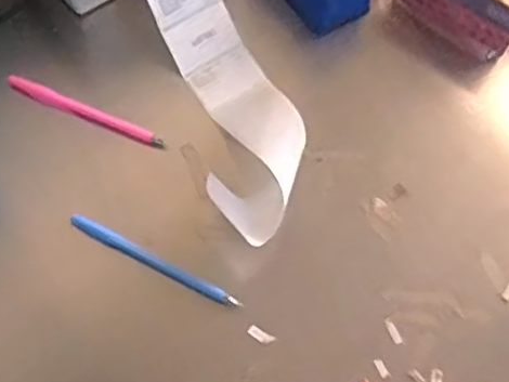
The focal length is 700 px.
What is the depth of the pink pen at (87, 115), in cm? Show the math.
Edge pixels: (7, 79), (166, 147)
Real size across the view ≈ 15.5 cm
Size in pixels = √((166 - 7)² + (147 - 79)²) = 173 px
Depth = focal length · real size / size in pixels = 700 · 15.5 / 173 = 62.7 cm
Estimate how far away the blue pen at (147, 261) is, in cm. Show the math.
Edge pixels: (70, 217), (239, 307)
Real size across the view ≈ 15.5 cm
Size in pixels = √((239 - 70)² + (307 - 217)²) = 191 px
Depth = focal length · real size / size in pixels = 700 · 15.5 / 191 = 56.8 cm
